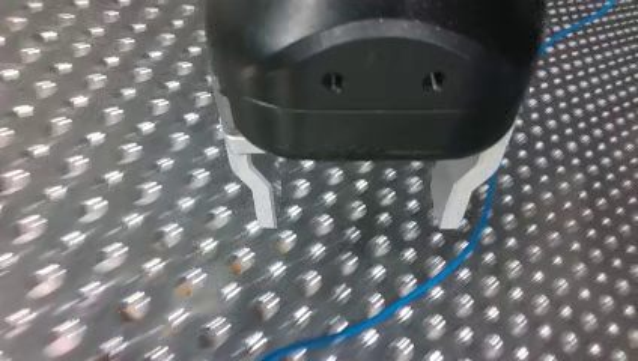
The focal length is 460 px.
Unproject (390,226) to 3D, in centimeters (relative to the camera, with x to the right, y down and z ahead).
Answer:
(3.1, 1.5, 21.2)

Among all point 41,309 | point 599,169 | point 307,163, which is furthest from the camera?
point 599,169

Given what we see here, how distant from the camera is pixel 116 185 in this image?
0.17 metres

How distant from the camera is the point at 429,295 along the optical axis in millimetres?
198

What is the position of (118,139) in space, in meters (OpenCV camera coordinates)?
(-0.084, -0.023, 0.186)

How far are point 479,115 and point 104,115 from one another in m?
0.16

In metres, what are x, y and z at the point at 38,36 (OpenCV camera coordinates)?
(-0.125, -0.069, 0.200)

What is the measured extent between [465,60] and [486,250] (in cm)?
17.0

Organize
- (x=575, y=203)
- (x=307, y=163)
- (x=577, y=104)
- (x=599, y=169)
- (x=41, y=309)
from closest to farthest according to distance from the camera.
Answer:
(x=41, y=309) < (x=307, y=163) < (x=575, y=203) < (x=599, y=169) < (x=577, y=104)

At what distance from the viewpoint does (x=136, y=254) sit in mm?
163

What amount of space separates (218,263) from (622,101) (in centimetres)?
36.1

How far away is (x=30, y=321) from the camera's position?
0.14m

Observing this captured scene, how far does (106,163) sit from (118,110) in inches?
1.08

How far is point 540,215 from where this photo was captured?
0.838 ft

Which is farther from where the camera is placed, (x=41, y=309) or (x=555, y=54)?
(x=555, y=54)

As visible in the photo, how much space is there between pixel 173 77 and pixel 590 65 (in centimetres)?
34.7

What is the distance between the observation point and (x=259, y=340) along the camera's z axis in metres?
0.16

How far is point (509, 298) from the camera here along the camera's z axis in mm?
214

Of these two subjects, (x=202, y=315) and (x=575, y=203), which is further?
(x=575, y=203)

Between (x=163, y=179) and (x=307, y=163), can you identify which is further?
(x=307, y=163)

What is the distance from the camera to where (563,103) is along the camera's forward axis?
33.7cm

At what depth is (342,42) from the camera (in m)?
0.07

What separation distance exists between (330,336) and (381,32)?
0.13m
